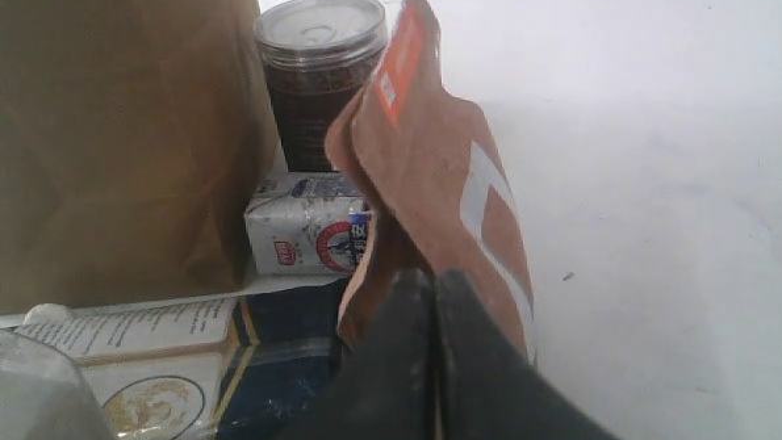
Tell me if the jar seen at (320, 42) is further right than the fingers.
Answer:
Nope
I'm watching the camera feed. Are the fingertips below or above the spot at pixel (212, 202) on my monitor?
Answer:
Below
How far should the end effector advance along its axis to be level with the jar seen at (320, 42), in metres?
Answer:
0.245 m
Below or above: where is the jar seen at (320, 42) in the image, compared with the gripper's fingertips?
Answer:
Above
